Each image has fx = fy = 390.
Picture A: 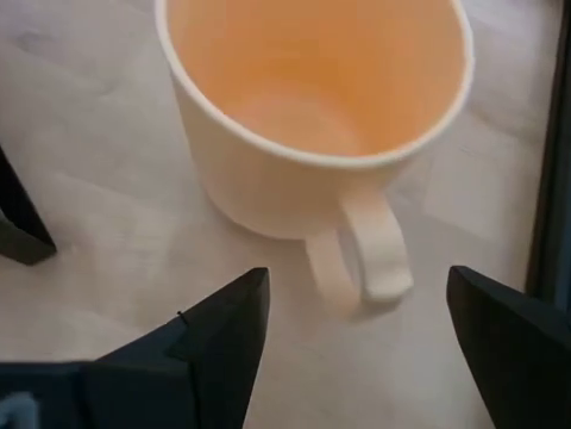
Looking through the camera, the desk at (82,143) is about 18 cm away.
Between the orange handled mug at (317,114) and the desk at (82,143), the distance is 11 cm.
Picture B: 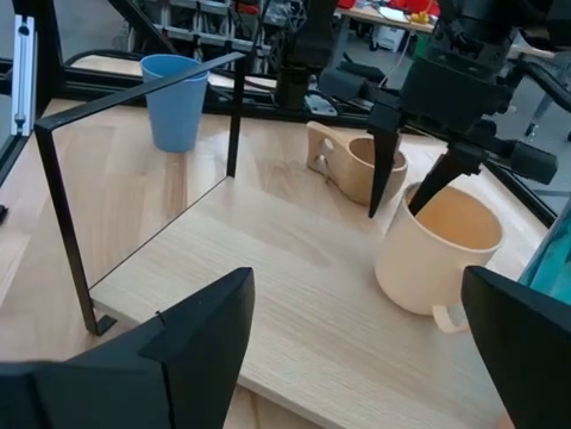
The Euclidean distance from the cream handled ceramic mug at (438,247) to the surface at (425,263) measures 2 cm.
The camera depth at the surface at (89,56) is 69 cm.
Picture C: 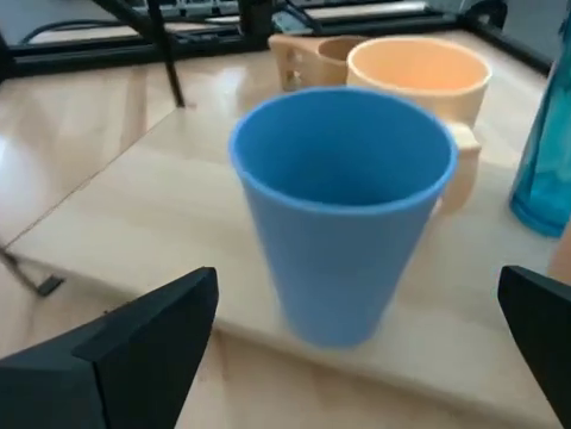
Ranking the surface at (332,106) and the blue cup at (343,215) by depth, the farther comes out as the surface at (332,106).
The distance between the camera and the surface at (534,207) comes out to 24 cm.
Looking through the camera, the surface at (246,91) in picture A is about 18 cm away.
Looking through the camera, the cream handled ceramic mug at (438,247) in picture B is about 27 cm away.
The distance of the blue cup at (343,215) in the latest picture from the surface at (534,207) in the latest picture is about 19 cm.
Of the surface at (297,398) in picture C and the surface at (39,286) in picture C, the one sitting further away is the surface at (39,286) in picture C.
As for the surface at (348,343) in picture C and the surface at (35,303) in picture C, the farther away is the surface at (35,303) in picture C.
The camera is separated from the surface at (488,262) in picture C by 22 cm.
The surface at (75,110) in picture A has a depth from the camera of 18 cm.
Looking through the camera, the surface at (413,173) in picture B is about 62 cm away.
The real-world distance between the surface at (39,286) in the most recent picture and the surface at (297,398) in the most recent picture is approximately 20 cm.
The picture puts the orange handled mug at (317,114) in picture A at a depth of 18 cm.
